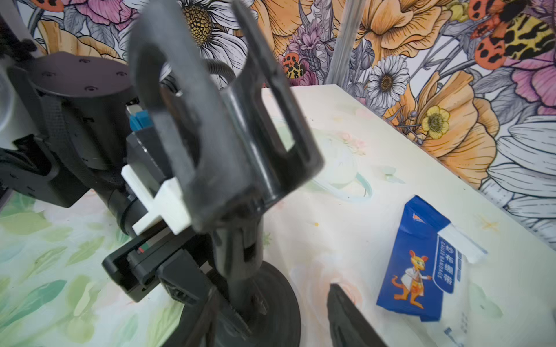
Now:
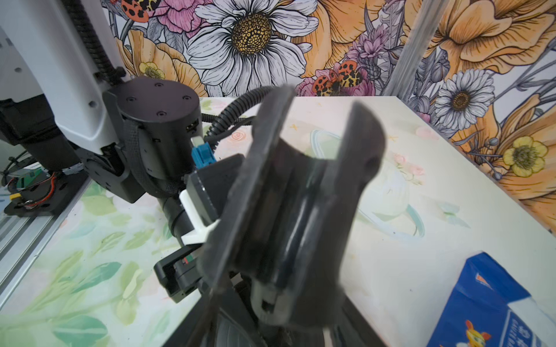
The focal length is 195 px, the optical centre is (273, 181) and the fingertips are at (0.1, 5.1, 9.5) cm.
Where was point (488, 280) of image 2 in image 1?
[421, 217]
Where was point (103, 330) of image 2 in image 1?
out of view
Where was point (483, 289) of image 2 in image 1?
[419, 224]
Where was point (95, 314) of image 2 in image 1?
[39, 342]
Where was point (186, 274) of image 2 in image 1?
[143, 263]
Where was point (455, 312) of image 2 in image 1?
[401, 247]
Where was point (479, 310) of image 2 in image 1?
[418, 241]
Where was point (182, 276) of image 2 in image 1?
[138, 265]
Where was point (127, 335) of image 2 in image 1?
out of view
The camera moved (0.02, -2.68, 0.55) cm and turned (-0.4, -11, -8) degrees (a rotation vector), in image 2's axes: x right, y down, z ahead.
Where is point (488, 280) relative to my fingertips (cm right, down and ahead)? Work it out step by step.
Same point in image 1: (421, 217)
Lens distortion: small, but non-square pixels can throw off triangulation
Depth ≈ 20.5 cm
Right of the camera ≈ 22.8 cm
Down from the camera ≈ 9.7 cm
From the fingertips = (right, down, depth) - fingertips = (22.8, 9.7, 20.5) - (0.1, 5.1, 9.5) = (22.7, 4.6, 11.0) cm
Would the fingertips close on that exact spot? no
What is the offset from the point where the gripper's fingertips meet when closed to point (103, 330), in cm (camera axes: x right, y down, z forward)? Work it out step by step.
Same point in image 1: out of view, so can't triangulate
Depth ≈ 19.5 cm
Right of the camera ≈ -17.1 cm
Down from the camera ≈ 13.9 cm
From the fingertips = (right, down, depth) - fingertips = (-17.1, 13.9, 19.5) - (0.1, 5.1, 9.5) = (-17.2, 8.8, 10.0) cm
Would the fingertips close on that exact spot? no
